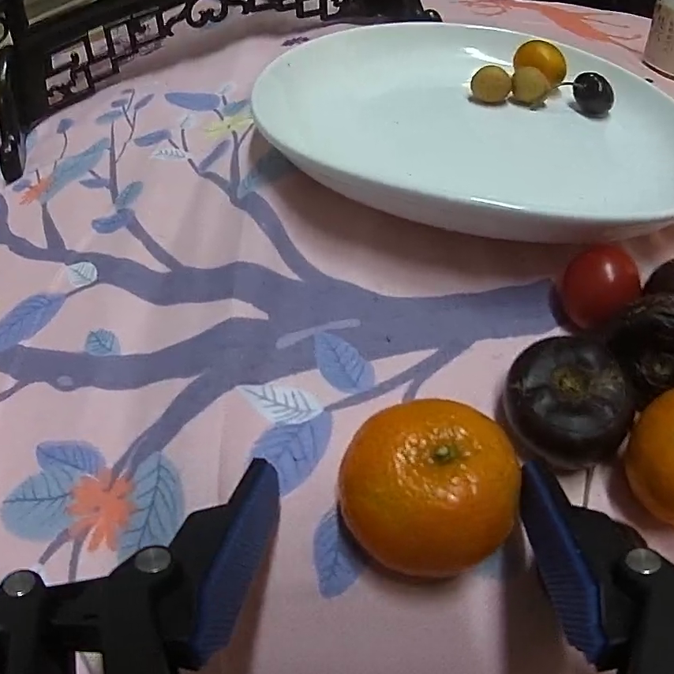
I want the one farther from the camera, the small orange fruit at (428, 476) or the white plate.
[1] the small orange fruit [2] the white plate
2
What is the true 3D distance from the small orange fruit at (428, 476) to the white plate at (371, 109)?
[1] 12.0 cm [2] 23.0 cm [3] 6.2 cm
2
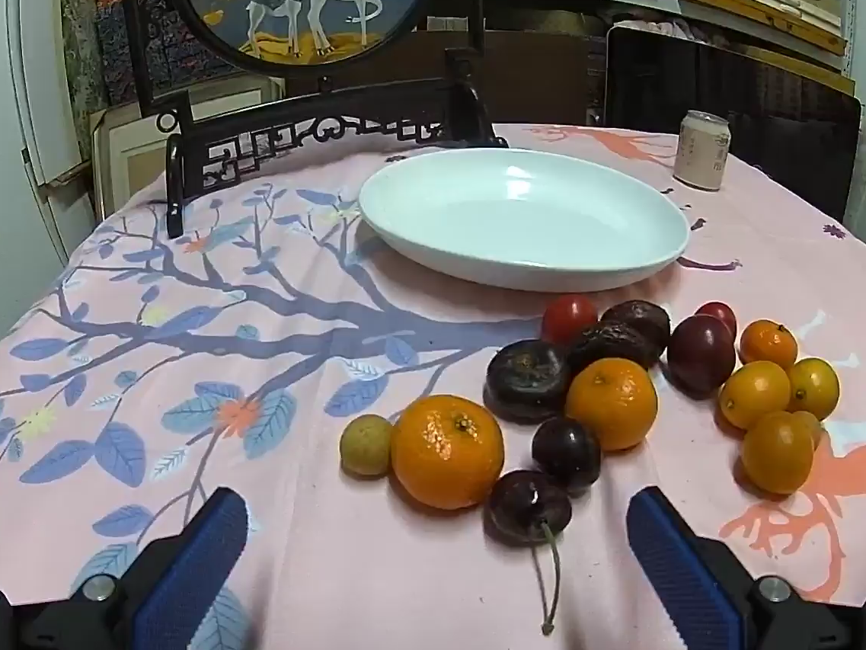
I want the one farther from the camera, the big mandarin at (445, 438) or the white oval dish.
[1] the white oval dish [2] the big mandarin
1
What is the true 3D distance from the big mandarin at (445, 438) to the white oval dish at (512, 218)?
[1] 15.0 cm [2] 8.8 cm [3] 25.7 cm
3
